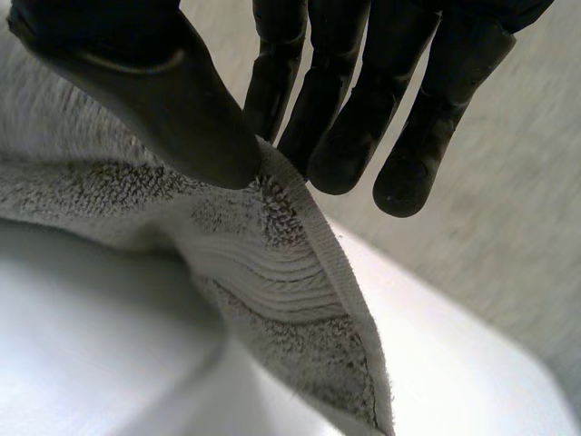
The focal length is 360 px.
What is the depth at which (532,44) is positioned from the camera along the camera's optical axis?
53.5 cm

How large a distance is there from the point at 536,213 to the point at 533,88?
193 mm

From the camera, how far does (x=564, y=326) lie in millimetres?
574

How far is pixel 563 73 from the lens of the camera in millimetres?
526

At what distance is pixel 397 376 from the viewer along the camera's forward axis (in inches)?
15.92

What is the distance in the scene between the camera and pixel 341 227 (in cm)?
69.6

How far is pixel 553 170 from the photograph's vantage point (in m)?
0.548

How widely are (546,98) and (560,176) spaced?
4.79 inches

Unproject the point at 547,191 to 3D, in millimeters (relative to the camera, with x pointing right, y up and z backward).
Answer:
(409, 37, -556)

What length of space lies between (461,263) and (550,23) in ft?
1.282

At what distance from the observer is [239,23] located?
718 mm

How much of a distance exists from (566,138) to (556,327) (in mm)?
303

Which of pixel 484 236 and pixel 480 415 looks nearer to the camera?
pixel 480 415

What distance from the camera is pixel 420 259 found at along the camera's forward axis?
2.126 ft

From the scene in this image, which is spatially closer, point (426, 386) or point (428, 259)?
point (426, 386)

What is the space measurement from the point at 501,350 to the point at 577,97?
15.90 inches

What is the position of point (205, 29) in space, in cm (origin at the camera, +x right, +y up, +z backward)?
(-17.2, 39.1, -75.0)

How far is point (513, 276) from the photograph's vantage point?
0.592m

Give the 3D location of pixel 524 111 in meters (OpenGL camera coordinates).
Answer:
(0.369, 0.162, -0.552)

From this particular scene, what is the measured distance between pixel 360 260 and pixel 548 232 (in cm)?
29.8
